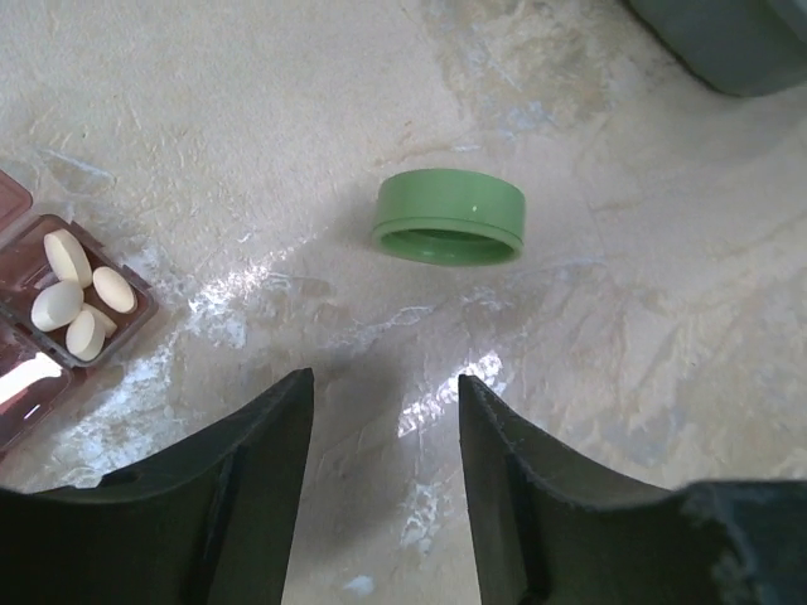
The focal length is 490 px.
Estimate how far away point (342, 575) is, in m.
0.17
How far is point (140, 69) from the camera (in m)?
0.16
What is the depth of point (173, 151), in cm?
16.5
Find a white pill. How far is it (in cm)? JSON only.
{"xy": [57, 305], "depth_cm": 13.3}
